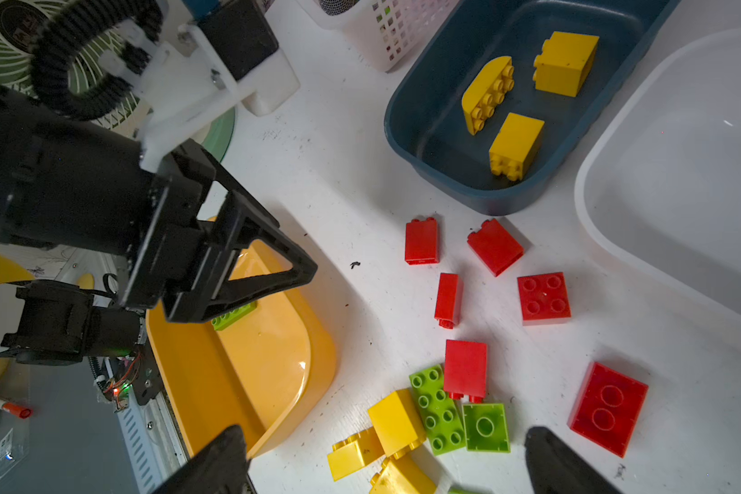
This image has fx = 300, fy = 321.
Input: Would the white tray near [694, 177] be on the right or left hand side of a person looking over the camera's shoulder?
Options: left | right
Output: right
Input: Hit the red lego near [607, 408] from its left side, as seen in the image: would it move toward the picture's middle?
Options: no | yes
Output: no
Input: With x growing to the right, is centre_x minus the red lego near [607, 408]'s x greater than zero?
Options: no | yes
Output: no
Input: Which side should I shove the white tray near [694, 177] from, right or left, so it slides out of the frame across the more distant side edge?
Options: left | right
Output: right
